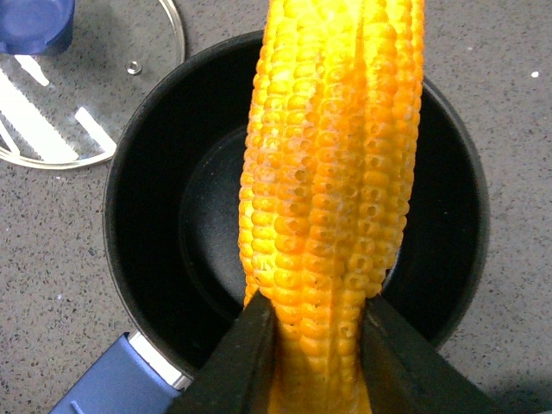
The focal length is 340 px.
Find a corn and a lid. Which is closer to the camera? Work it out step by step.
Corn: at (329, 174), depth: about 8.2 cm
Lid: at (72, 94), depth: about 24.2 cm
Depths: 8.2 < 24.2
Closer to the camera: corn
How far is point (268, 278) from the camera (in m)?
0.086
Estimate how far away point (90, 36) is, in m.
0.249
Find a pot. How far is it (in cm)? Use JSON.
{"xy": [171, 223], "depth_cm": 21.4}
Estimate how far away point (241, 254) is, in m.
0.094
